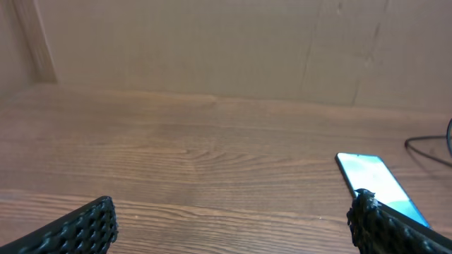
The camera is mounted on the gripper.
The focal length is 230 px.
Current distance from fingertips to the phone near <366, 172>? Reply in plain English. It's 35.0 centimeters.
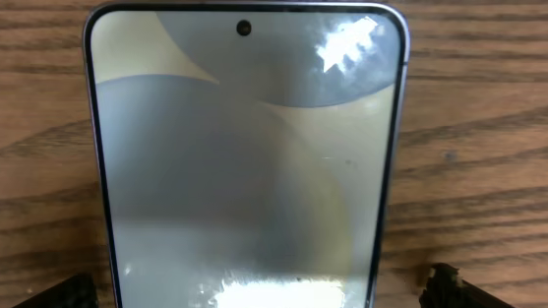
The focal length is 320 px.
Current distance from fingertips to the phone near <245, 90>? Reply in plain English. It's 5.8 centimeters.
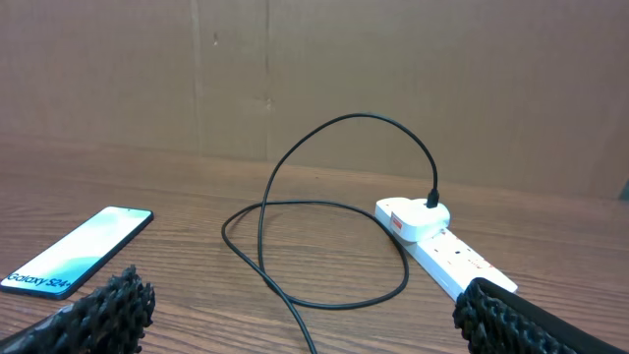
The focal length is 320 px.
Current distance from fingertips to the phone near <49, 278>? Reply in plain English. It's 36.7 centimeters.
